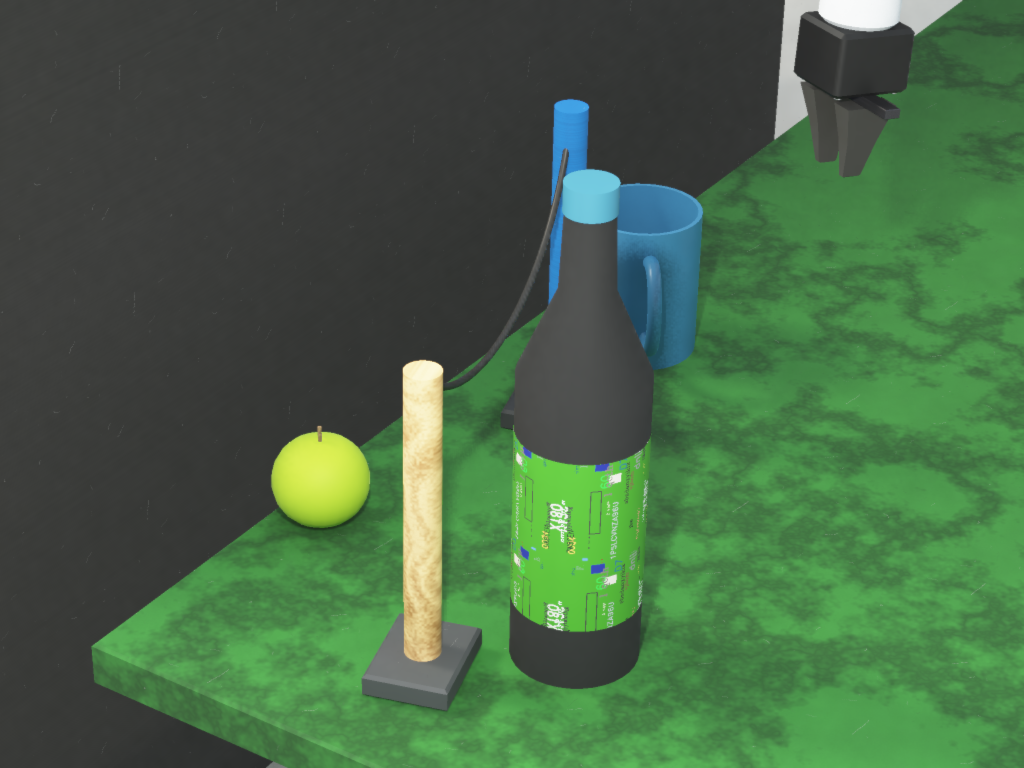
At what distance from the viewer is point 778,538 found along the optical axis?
156.7 cm

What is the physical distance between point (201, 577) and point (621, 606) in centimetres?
27.2

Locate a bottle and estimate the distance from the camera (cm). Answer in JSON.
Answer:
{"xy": [581, 462], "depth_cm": 135.3}

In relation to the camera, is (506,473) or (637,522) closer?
(637,522)

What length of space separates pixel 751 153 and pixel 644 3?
1.248 feet

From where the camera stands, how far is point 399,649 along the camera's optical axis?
1.434 metres

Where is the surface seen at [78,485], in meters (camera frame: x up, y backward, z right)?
(-0.079, -1.961, -0.339)

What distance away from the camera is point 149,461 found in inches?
80.07

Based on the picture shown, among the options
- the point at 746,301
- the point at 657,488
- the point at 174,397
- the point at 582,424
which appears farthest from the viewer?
the point at 174,397

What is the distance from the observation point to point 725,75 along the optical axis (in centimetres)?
275.4

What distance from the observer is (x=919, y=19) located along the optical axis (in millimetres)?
3976

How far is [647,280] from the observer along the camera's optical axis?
5.527ft

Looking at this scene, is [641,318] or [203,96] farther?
[203,96]

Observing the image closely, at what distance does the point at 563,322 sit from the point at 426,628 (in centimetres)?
20.2

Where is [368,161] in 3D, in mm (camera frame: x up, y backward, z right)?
(194, -2185, -125)

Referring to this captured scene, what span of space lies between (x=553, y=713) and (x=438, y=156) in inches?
37.86

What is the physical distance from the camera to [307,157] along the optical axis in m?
2.102

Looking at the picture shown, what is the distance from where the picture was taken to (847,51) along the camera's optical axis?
1.435 m
